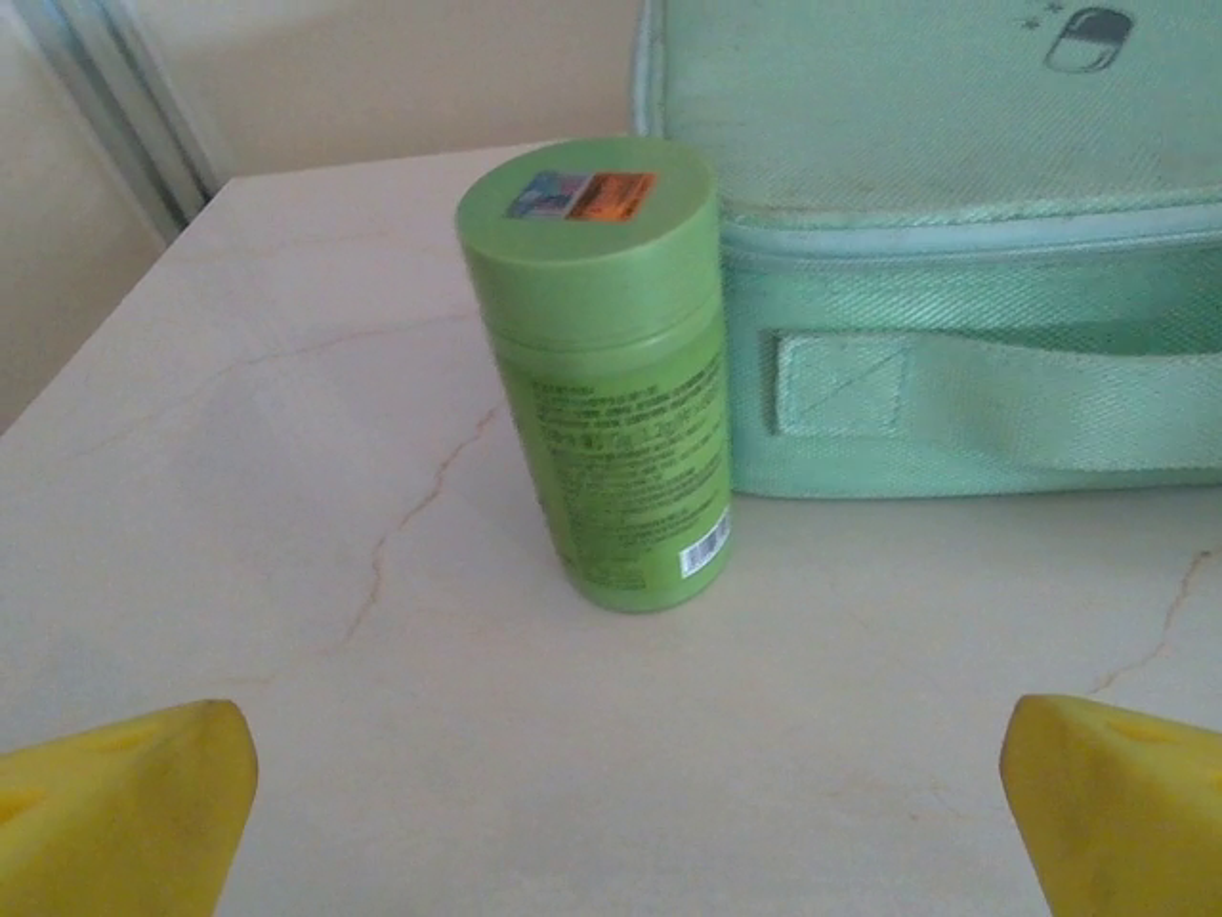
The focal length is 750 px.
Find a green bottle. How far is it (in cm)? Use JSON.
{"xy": [587, 237], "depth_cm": 13.2}
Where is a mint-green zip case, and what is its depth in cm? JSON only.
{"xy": [974, 186], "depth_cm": 15.5}
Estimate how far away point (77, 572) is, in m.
0.240
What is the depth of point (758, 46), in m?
0.222
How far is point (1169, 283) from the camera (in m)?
0.153
